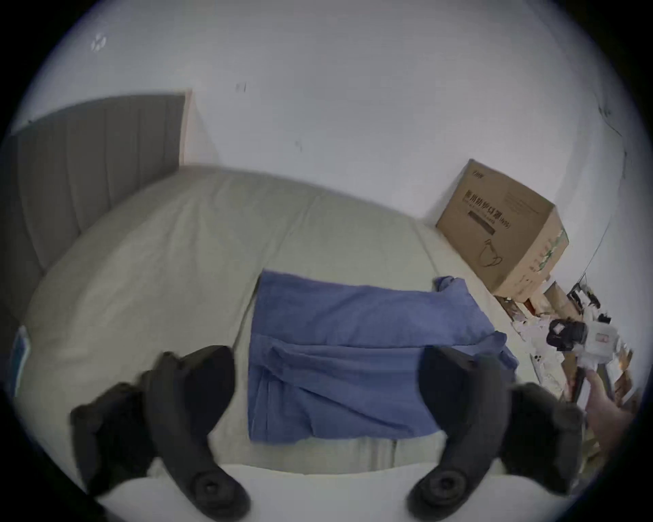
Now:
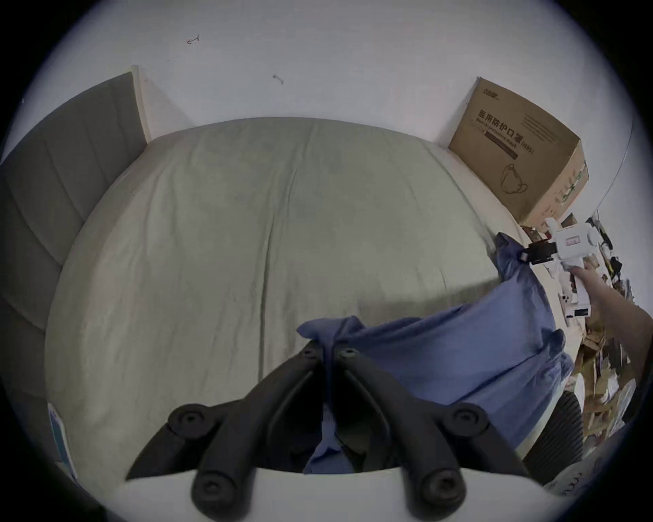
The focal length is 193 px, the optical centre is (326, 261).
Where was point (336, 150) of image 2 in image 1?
[346, 225]
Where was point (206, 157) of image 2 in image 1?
[234, 206]
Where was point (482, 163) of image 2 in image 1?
[464, 241]
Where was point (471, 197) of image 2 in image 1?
[453, 271]
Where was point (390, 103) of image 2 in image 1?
[390, 182]
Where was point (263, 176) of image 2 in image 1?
[290, 240]
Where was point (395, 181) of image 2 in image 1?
[393, 258]
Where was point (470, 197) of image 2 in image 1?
[452, 272]
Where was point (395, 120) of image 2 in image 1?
[392, 198]
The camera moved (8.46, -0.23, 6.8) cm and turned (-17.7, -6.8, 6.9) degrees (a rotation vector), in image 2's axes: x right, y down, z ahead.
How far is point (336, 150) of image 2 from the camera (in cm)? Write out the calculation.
In image 1: (346, 225)
Lens distortion: too large to triangulate
Depth ≈ 50.0 cm
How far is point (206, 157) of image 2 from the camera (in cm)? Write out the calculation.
In image 1: (234, 206)
Lens distortion: too large to triangulate
Depth ≈ 41.0 cm
